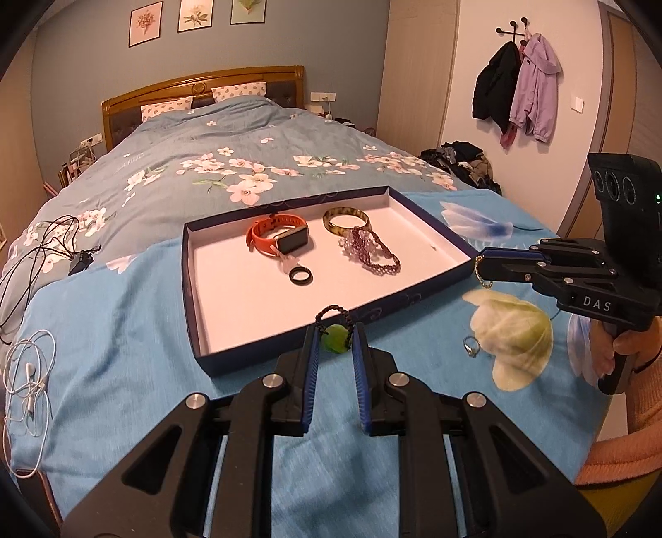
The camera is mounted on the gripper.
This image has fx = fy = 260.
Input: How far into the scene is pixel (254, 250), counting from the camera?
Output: 27.8 cm
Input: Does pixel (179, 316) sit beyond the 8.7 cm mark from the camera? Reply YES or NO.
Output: YES
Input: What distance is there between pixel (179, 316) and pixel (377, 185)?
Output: 58.7 cm
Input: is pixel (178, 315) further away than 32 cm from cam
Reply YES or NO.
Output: NO
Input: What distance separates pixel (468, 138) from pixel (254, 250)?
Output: 191.3 cm
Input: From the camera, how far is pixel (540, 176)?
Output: 111.7 cm
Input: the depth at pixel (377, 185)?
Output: 65.6 cm
